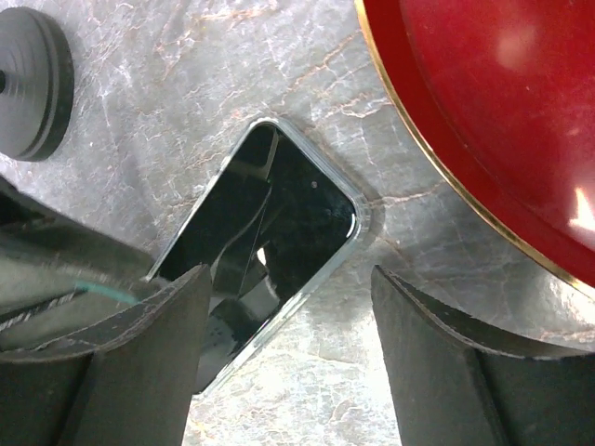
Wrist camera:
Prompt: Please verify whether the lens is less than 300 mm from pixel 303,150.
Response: Yes

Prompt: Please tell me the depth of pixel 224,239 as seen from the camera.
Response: 183 mm

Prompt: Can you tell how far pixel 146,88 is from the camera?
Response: 219 mm

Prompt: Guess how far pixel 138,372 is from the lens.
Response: 81 mm

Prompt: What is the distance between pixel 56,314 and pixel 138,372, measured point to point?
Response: 108 mm

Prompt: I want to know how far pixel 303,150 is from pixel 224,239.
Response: 61 mm

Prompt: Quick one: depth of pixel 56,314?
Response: 162 mm

